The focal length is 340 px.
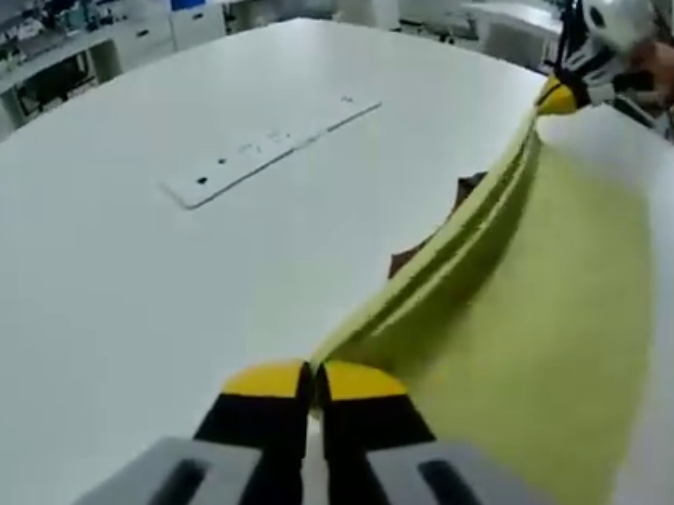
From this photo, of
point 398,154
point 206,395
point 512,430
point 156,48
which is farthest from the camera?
point 156,48

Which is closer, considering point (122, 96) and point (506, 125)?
point (506, 125)

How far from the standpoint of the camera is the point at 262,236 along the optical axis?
264 millimetres

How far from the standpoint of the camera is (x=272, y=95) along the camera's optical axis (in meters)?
0.45

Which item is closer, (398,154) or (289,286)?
(289,286)

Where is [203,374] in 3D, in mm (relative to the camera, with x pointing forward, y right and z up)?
(185, -80, -76)

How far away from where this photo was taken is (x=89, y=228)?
265mm

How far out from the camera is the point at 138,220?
275mm

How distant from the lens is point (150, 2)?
149.5 cm

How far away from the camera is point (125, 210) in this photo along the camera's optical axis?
28.3 centimetres

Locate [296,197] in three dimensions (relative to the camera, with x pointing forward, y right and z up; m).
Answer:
(0.297, -0.036, 0.048)

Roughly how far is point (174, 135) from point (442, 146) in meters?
0.33

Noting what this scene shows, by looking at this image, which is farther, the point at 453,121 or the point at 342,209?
the point at 453,121

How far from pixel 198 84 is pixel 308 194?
0.39 metres

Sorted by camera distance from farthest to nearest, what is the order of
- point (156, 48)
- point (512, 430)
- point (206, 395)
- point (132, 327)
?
point (156, 48) → point (132, 327) → point (206, 395) → point (512, 430)

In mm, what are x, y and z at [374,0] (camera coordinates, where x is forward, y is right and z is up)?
(3336, 545, 3094)

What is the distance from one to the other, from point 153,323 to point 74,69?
319.4 centimetres

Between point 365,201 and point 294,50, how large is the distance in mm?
522

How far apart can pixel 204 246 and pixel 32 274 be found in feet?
0.61

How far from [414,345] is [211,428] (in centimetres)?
12.8

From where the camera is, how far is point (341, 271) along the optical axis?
24.2 centimetres

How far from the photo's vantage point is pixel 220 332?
206 millimetres

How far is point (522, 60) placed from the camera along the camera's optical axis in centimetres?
188.0
